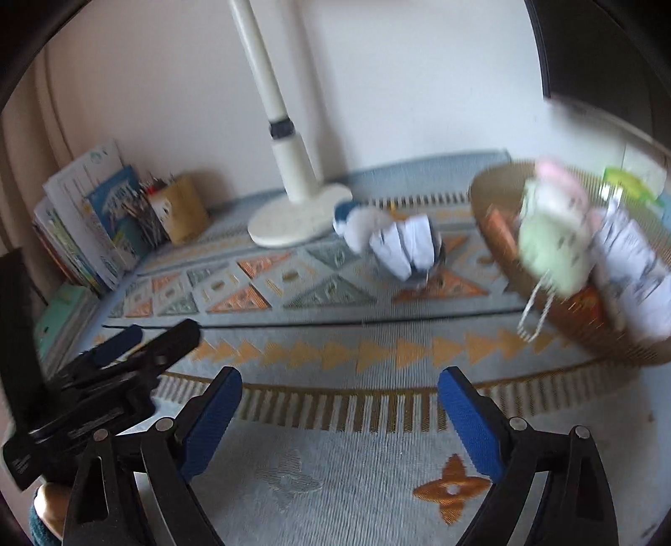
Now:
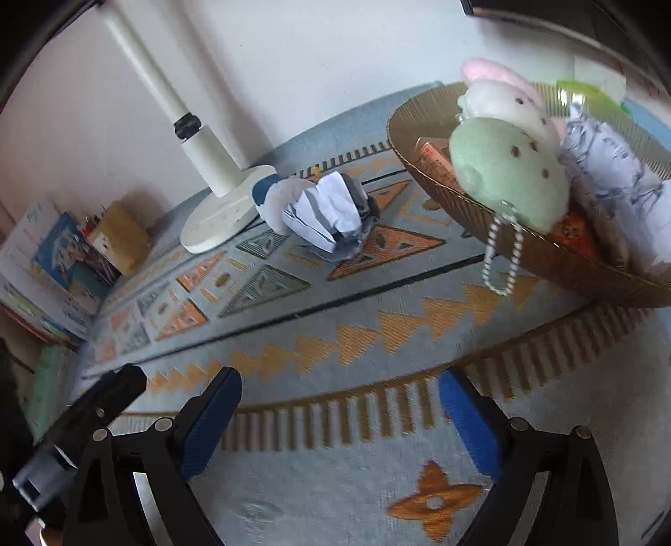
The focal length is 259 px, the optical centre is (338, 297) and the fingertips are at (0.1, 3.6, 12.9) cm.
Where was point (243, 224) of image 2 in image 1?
[316, 232]
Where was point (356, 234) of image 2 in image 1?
[427, 271]
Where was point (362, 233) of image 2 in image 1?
[431, 271]
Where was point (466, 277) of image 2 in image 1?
[503, 323]
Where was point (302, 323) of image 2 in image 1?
[365, 330]
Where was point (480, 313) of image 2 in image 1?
[508, 352]
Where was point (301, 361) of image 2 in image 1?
[361, 360]
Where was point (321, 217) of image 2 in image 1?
[404, 250]
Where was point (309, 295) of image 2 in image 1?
[374, 309]
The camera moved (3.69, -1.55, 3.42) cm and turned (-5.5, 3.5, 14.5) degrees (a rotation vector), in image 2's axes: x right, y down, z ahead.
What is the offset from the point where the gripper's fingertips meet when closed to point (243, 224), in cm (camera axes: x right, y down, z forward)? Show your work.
Match in image 1: (316, 232)
Lens distortion: too large to triangulate
Estimated depth ~ 26.0 cm
Right of the camera ~ -10.3 cm
Down from the camera ~ -7.9 cm
From the fingertips = (right, down, depth) - fingertips = (-10.3, -7.9, 26.0) - (0.1, 3.6, 12.9) = (-10.4, -11.5, 13.1) cm
Would closing now pinch that exact spot? no
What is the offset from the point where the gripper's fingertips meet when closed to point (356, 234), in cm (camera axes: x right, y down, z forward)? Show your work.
Match in image 1: (427, 271)
Lens distortion: too large to triangulate
Estimated depth ~ 15.4 cm
Right of the camera = (x - centre x) * depth / focal length = (356 - 338) * 15.4 / 259 = 1.1 cm
Down from the camera = (y - centre y) * depth / focal length = (234 - 297) * 15.4 / 259 = -3.7 cm
From the fingertips = (right, down, depth) - fingertips = (1.1, -3.7, 15.4) - (0.1, 3.6, 12.9) = (1.0, -7.3, 2.5) cm
Would closing now pinch that exact spot? no
